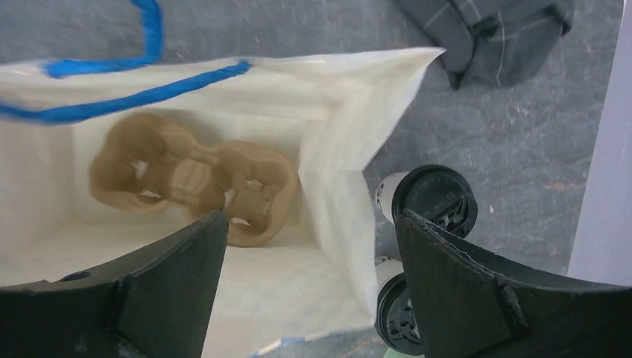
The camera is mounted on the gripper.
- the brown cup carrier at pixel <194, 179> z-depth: 358 mm.
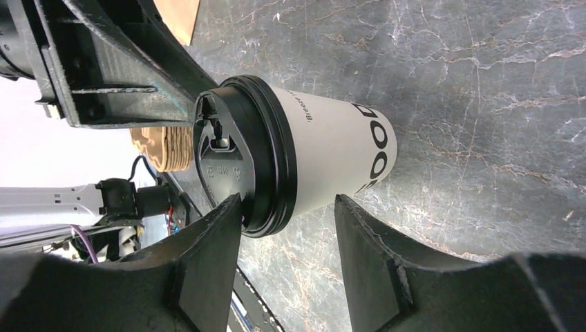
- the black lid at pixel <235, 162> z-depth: 141 mm.
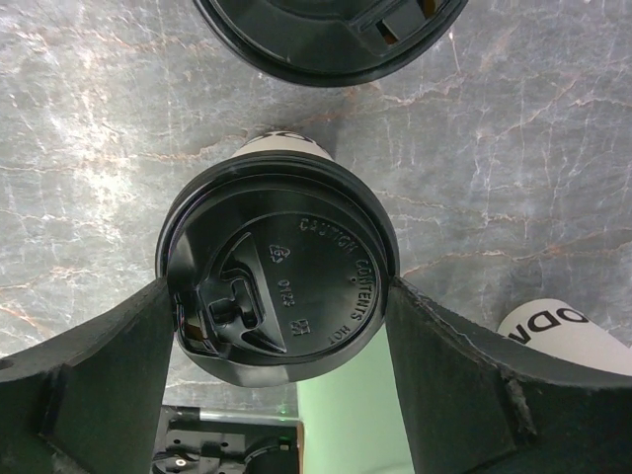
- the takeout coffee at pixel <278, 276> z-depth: 141 mm.
